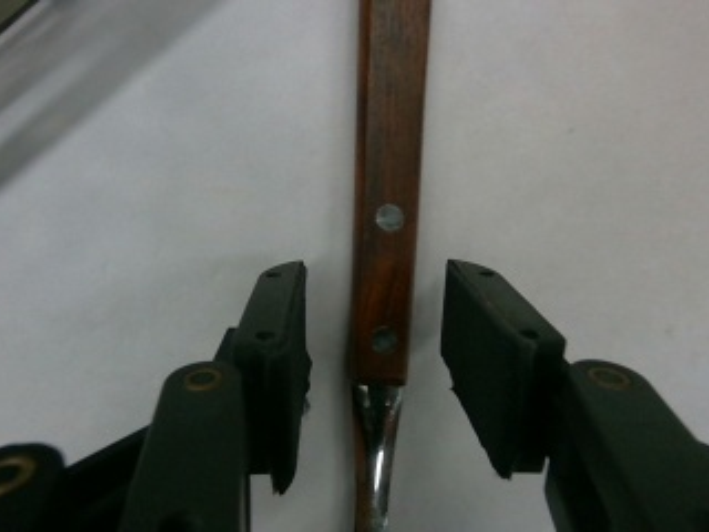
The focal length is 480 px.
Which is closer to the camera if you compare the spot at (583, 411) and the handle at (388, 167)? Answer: spot at (583, 411)
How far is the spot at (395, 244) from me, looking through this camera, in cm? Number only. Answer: 10.6
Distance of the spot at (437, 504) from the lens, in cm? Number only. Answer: 11.8
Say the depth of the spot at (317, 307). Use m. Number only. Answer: 0.114
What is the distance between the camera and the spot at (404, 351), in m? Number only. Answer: 0.104
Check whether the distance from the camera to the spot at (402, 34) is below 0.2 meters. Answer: yes
